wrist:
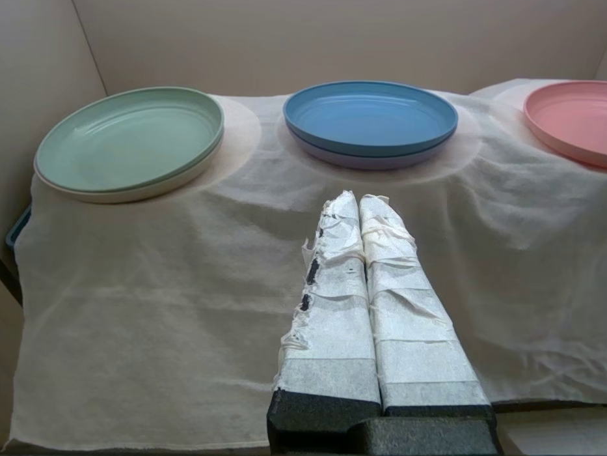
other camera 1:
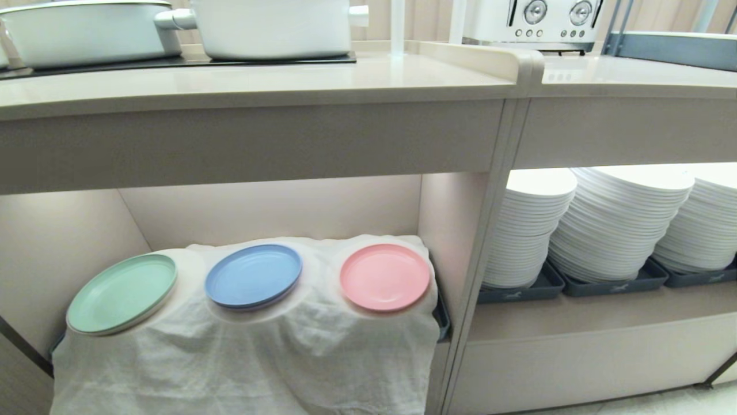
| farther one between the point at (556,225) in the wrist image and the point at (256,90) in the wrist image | the point at (256,90) in the wrist image |
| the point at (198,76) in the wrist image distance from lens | 27 inches |
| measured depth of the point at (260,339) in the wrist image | 17 inches |
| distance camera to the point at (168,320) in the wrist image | 17 inches |
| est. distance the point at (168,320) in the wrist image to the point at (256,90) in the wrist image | 16 inches |
